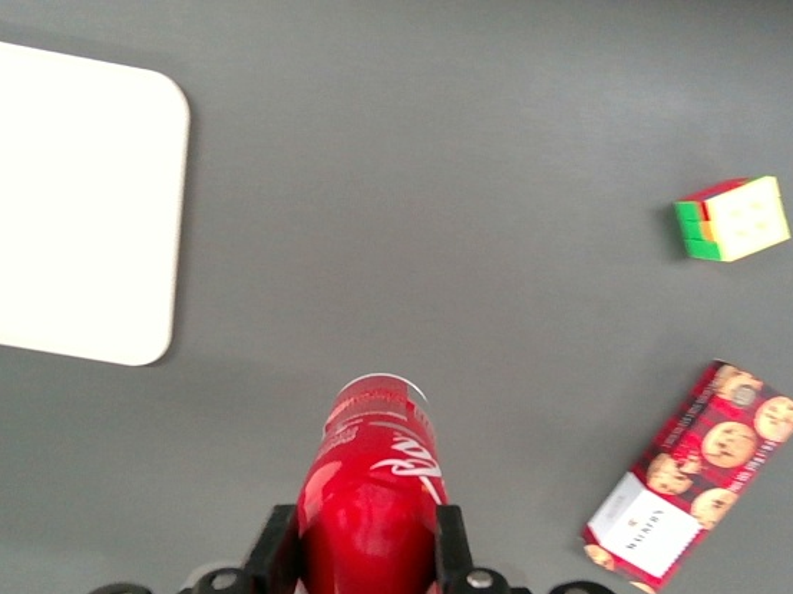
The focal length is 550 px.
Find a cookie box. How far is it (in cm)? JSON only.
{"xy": [700, 462], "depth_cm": 53.8}
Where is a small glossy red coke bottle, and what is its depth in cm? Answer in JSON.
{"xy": [373, 491], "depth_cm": 16.4}
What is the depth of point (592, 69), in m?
0.49
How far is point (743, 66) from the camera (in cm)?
48.9
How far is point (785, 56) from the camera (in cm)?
48.8
